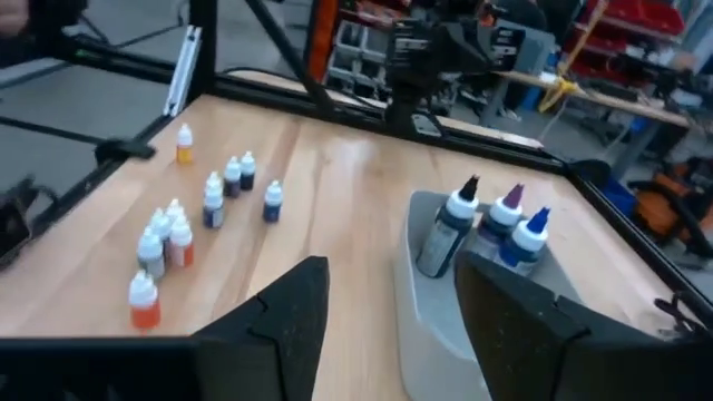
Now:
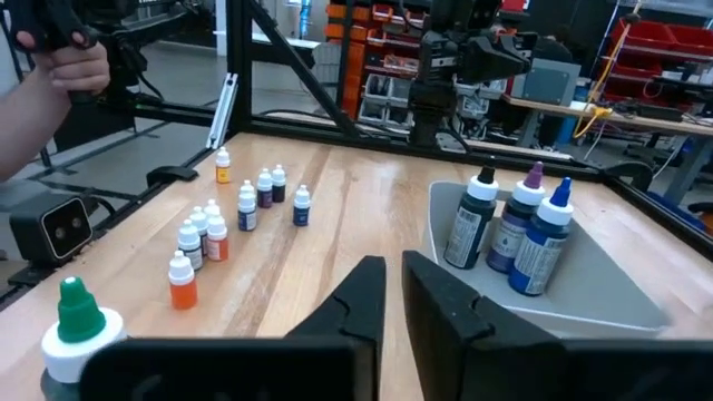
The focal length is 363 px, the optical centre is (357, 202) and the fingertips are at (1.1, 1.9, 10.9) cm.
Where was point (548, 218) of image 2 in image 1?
[522, 244]
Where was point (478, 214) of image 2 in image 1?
[455, 230]
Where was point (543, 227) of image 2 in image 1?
[516, 251]
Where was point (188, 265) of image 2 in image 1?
[151, 287]
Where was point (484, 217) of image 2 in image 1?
[460, 233]
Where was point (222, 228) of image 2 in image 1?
[187, 233]
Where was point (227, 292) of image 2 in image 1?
[194, 305]
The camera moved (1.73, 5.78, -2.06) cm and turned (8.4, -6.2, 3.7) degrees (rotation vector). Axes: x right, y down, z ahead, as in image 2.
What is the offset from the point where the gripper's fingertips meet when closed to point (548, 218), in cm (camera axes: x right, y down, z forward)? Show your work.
In image 1: (522, 244)
Lens distortion: small
Without the rotation = (522, 244) rotated by (-8.4, 6.2, -3.7) degrees = (582, 290)
Shift in y = 290 - 218 = 72 px
Pixels from centre = 290 - 202 = 88 px
Depth = (focal length * move down - pixels from centre * move ahead) / shift = (363 * 5.78 - 88 * (-2.06)) / 72 = (2098.14 - (-181.28)) / 72 = 2279.42 / 72 = 31.7 cm
Right of the camera = (x - centre x) * depth / focal length = (548 - 357) * 31.7 / 363 = 16.7 cm
Down from the camera = (y - centre y) * depth / focal length = (218 - 202) * 31.7 / 363 = 1.4 cm
Offset = (right, down, depth) - fingertips = (16.7, 1.4, 31.7) - (1.1, 1.9, 10.9) = (15.6, -0.5, 20.8) cm
Between the fingers? no
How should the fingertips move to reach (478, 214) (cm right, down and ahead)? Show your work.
In image 1: (455, 230)
Lens distortion: small
Without the rotation = (455, 230) rotated by (-8.4, 6.2, -3.7) degrees = (505, 278)
Shift in y = 278 - 214 = 64 px
Pixels from centre = 278 - 202 = 76 px
Depth = (focal length * move down - pixels from centre * move ahead) / shift = (363 * 5.78 - 76 * (-2.06)) / 64 = (2098.14 - (-156.56)) / 64 = 2254.7 / 64 = 35.2 cm
Right of the camera = (x - centre x) * depth / focal length = (478 - 357) * 35.2 / 363 = 11.7 cm
Down from the camera = (y - centre y) * depth / focal length = (214 - 202) * 35.2 / 363 = 1.2 cm
Offset = (right, down, depth) - fingertips = (11.7, 1.2, 35.2) - (1.1, 1.9, 10.9) = (10.6, -0.7, 24.3) cm
Between the fingers? no
